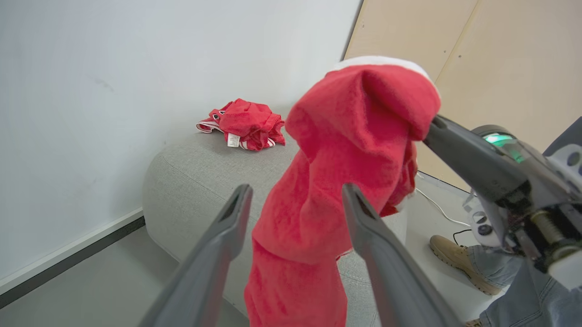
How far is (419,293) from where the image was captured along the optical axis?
56mm

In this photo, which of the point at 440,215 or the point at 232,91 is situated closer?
the point at 232,91

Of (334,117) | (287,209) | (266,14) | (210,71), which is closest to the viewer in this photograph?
(334,117)

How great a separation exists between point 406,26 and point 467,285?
132.4 centimetres

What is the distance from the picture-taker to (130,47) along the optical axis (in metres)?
0.437

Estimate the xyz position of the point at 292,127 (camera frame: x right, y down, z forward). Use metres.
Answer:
(0.001, -0.027, 0.134)

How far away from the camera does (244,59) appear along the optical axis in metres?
0.726

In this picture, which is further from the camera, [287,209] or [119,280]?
[119,280]

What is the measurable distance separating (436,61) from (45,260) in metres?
1.790

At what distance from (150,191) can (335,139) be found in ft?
1.555

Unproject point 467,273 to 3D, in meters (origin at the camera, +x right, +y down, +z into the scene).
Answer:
(0.675, 0.388, 0.820)

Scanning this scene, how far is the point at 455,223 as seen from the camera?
1.133 m

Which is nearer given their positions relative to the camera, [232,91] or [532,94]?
[232,91]

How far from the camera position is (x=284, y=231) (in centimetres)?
14.4

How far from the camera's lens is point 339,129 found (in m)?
0.115

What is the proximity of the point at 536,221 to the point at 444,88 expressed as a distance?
1.479 meters

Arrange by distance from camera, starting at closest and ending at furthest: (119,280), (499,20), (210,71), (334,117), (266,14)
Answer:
(334,117), (119,280), (210,71), (266,14), (499,20)

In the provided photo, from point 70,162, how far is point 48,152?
45mm

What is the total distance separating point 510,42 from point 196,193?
64.20 inches

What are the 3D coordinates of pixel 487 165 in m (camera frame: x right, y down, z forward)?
(0.115, -0.004, 0.127)

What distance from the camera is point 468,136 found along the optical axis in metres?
0.127

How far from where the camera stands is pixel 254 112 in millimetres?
468

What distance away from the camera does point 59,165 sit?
42.2 cm
